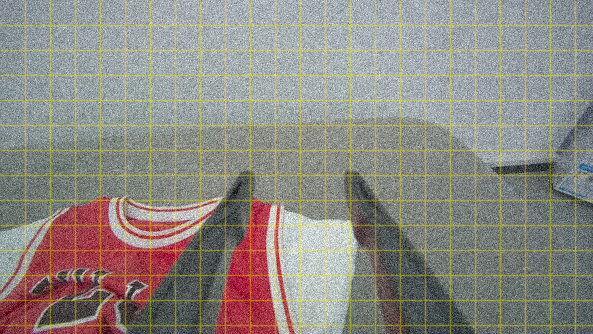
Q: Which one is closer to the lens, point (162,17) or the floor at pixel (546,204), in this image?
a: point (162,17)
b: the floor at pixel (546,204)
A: a: point (162,17)
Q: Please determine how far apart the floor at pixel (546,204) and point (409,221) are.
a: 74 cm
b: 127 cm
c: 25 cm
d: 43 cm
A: a: 74 cm
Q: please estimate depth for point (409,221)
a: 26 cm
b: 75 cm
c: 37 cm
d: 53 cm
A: a: 26 cm
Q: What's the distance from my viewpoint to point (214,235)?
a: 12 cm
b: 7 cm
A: b: 7 cm
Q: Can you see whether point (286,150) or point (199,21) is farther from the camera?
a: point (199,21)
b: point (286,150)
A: a: point (199,21)
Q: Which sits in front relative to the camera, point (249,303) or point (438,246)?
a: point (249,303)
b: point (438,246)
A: a: point (249,303)
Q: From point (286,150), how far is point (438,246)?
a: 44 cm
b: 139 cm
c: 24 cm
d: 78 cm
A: c: 24 cm
